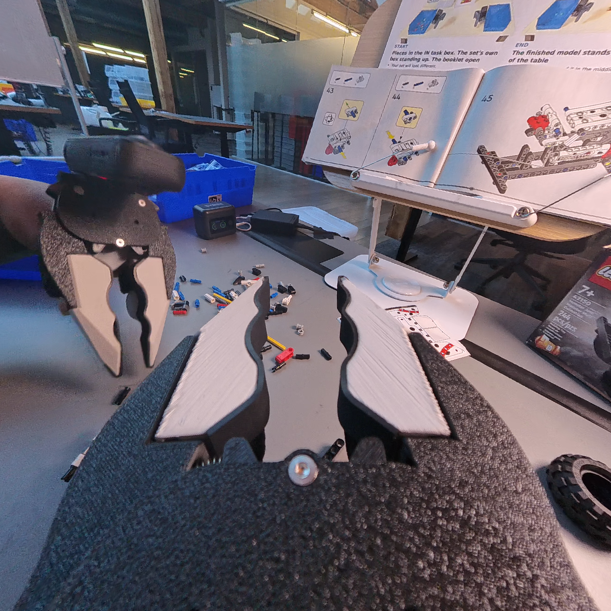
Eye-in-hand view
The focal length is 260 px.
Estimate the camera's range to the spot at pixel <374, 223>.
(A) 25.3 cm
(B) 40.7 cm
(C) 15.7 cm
(B)
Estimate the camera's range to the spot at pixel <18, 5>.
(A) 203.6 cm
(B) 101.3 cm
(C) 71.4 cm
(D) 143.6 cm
(D)
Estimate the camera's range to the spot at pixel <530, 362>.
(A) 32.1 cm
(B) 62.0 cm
(A)
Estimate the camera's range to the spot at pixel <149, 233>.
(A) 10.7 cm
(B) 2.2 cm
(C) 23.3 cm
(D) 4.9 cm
(C)
